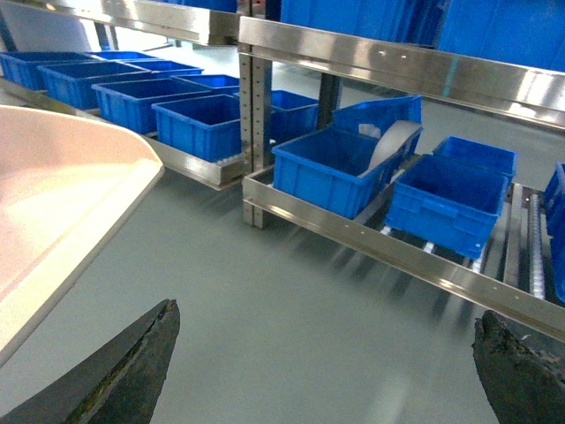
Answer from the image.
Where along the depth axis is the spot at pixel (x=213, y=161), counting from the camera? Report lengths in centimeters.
Somewhere near 148.8 cm.
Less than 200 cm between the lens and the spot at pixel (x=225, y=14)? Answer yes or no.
yes
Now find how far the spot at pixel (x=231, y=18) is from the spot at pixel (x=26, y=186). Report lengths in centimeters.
They're about 109.0 cm apart.
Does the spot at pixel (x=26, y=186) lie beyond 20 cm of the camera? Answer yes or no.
yes
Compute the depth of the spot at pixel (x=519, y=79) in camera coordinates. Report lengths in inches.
Around 28.1 in.
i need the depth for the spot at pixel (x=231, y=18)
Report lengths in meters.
1.152 m, roughly.
